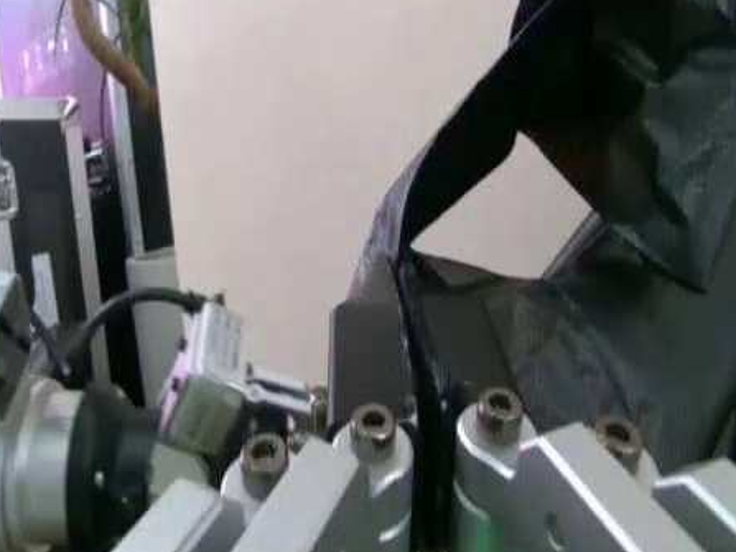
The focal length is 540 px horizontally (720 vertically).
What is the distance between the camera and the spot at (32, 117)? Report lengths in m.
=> 0.950 meters.
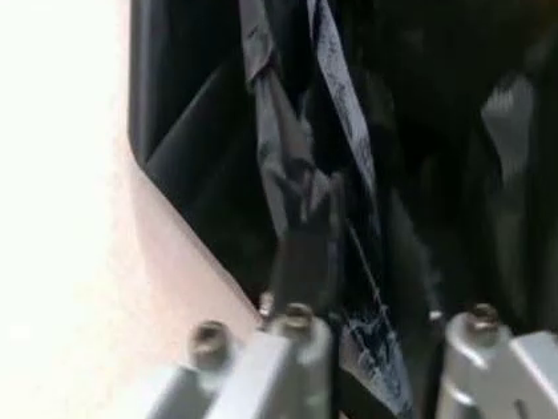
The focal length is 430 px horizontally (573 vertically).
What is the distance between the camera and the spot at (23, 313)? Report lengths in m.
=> 0.193 meters.
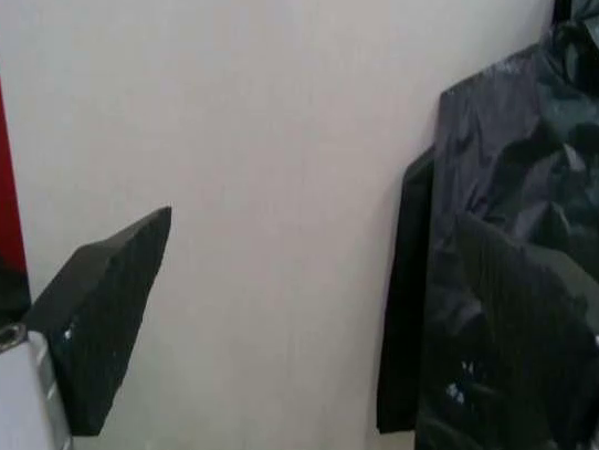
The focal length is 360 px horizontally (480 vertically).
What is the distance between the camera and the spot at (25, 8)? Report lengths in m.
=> 0.353 meters.
